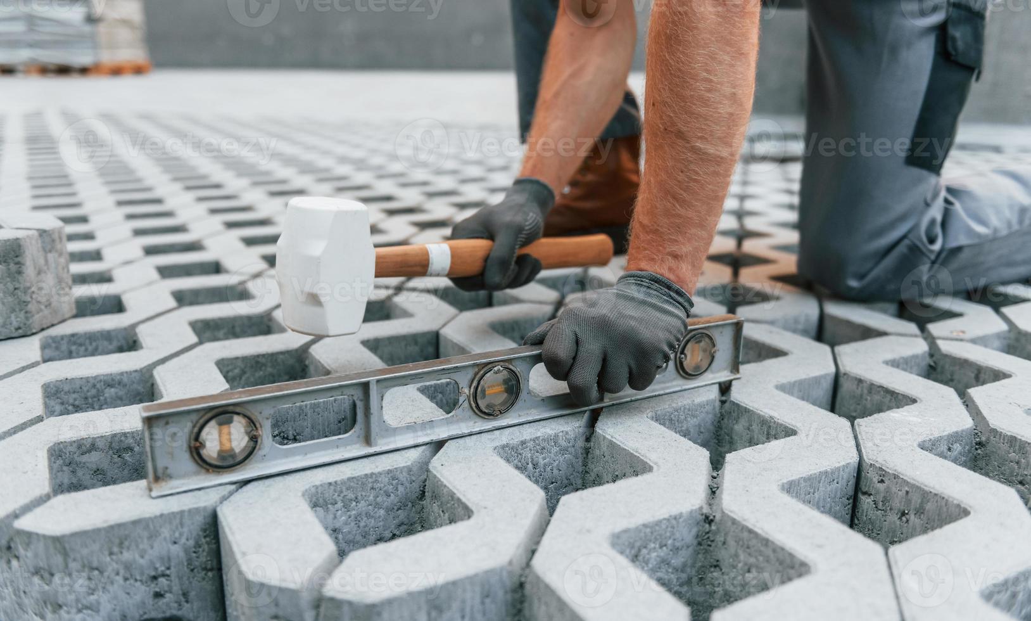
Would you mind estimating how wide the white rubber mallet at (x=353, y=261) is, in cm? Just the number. 11.7
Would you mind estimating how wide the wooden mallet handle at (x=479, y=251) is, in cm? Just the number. 3.5
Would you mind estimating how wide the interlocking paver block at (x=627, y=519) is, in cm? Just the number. 20.9
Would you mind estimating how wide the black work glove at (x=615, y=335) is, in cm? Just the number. 10.3
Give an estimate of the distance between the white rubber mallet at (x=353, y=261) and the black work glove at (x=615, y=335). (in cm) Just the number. 25.8
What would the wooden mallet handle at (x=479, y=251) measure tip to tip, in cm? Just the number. 26.6
